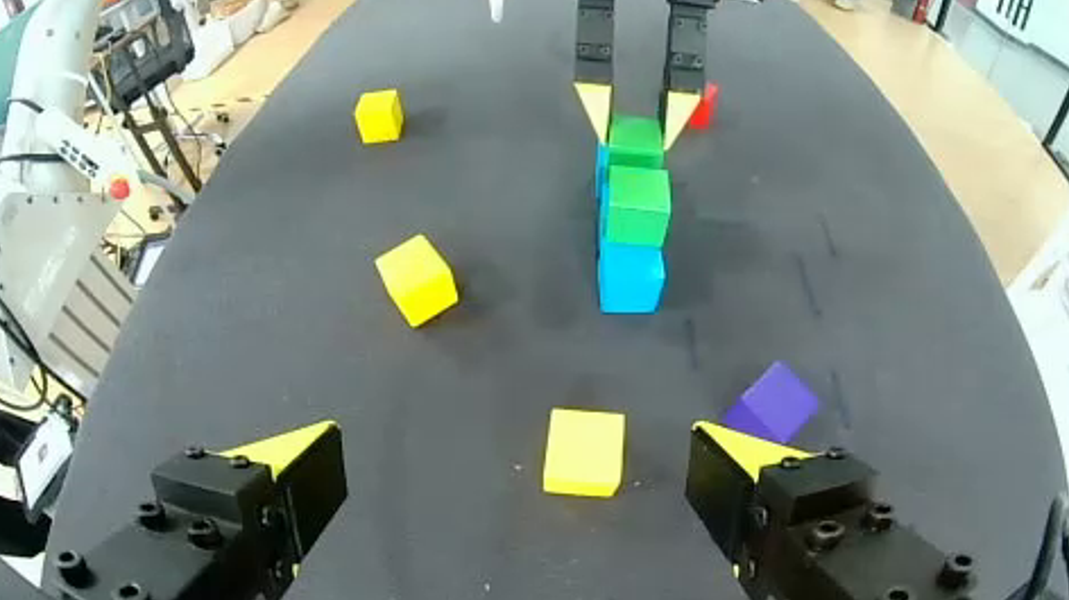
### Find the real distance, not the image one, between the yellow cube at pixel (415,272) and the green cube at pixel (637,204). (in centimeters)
approx 11.4 centimeters

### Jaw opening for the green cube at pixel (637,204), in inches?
roughly 1.2 inches

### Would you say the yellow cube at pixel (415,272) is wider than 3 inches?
No.

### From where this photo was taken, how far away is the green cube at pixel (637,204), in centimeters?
The green cube at pixel (637,204) sits about 22.3 centimeters away.

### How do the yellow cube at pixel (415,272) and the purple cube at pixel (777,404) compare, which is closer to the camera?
The purple cube is nearer the lens.

